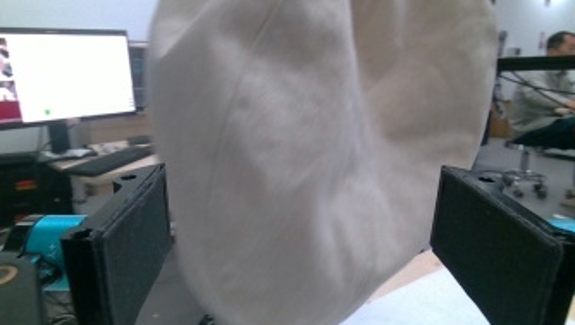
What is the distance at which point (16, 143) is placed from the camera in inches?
98.82

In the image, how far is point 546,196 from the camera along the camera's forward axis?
3.046 meters

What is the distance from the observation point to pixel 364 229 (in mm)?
181

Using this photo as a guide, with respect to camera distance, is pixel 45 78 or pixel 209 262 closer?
pixel 209 262

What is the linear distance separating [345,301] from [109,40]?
1712mm

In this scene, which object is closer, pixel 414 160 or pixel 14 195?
pixel 414 160

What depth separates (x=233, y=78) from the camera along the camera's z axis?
0.403ft

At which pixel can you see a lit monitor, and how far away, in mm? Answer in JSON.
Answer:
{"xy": [42, 74], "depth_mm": 1415}

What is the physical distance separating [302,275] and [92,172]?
1307 millimetres

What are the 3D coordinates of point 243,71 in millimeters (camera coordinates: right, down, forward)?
(-15, -30, 124)

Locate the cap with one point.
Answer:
[321,136]

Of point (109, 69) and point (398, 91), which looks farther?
point (109, 69)

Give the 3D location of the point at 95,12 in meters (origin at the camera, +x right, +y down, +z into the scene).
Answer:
(-1.380, -1.077, 2.612)

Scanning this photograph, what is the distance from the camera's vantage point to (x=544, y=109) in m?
2.821

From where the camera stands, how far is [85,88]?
5.034 feet

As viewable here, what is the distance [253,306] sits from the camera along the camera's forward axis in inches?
6.57

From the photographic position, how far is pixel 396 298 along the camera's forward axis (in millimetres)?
561

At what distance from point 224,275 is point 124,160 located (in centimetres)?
142.8

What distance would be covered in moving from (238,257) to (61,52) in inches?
64.60
